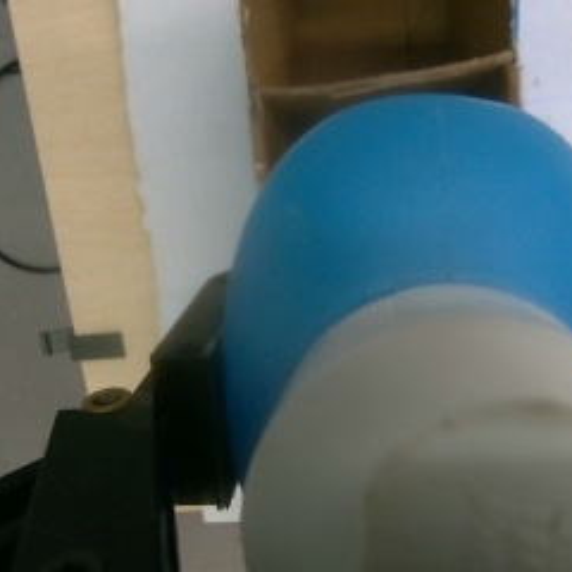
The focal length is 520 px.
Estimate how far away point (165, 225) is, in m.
0.379
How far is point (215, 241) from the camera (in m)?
0.378
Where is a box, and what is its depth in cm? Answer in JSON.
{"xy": [337, 53], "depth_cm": 33.8}
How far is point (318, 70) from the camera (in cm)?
34.0
